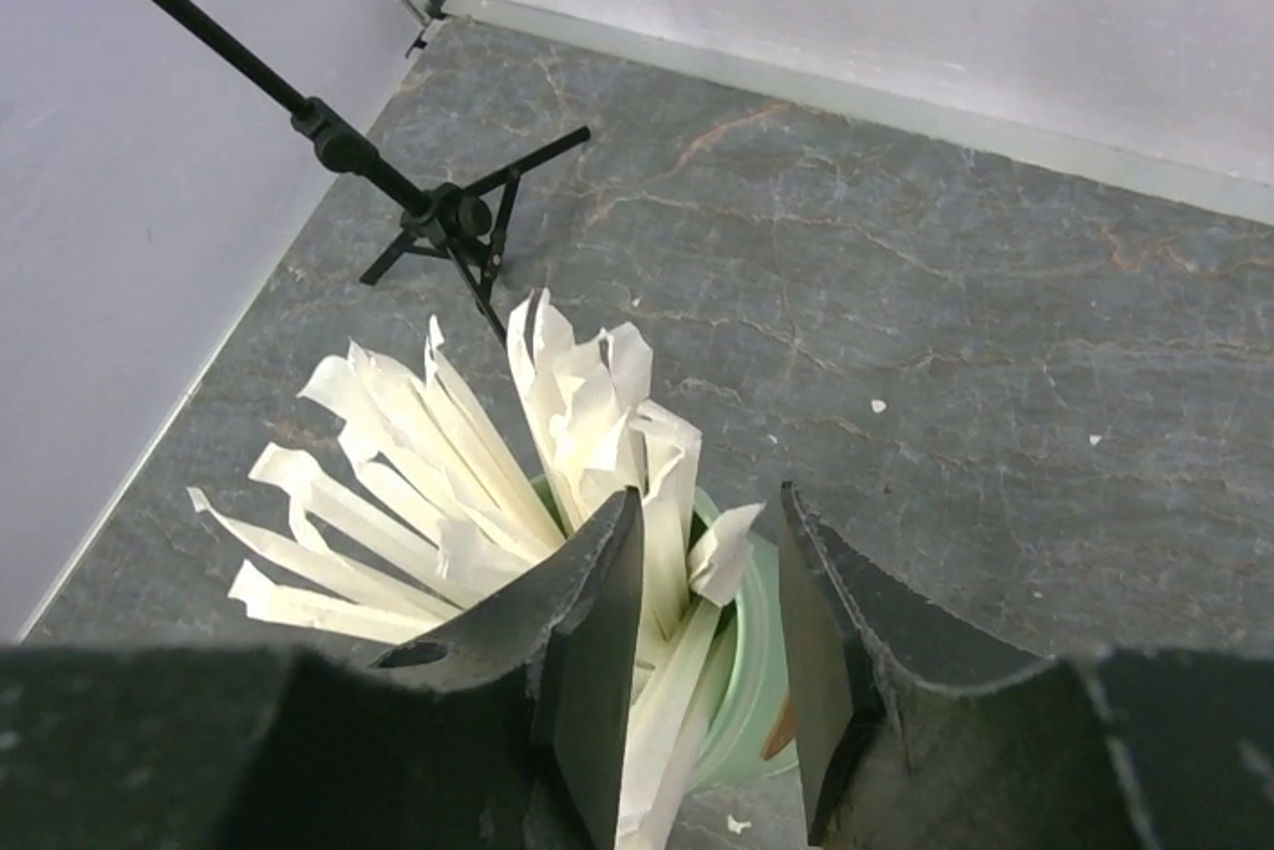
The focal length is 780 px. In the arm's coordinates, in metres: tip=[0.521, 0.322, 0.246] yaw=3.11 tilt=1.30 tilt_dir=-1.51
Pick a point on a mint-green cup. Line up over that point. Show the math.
Mint-green cup: pixel (750, 742)
Going straight down, the gripper lands at: (749, 538)
Gap right in the picture ≈ -0.026 m
Gap up in the picture ≈ -0.042 m
Picture right, in the arm's axes = (cos(yaw), sin(yaw)) = (cos(3.11), sin(3.11)) = (-1.000, 0.032)
Picture up, in the arm's axes = (-sin(yaw), cos(yaw)) = (-0.032, -1.000)
Move = gap right × picture right + gap up × picture up = -0.026 × (-1.000, 0.032) + (-0.042) × (-0.032, -1.000) = (0.027, 0.041) m
Target = tip + move = (0.521, 0.322) + (0.027, 0.041) = (0.548, 0.363) m
Distance to move = √(0.027² + 0.041²) = 0.049 m
Lined up before the move (within 0.02 m)? 0.049 ≥ 0.02, so no
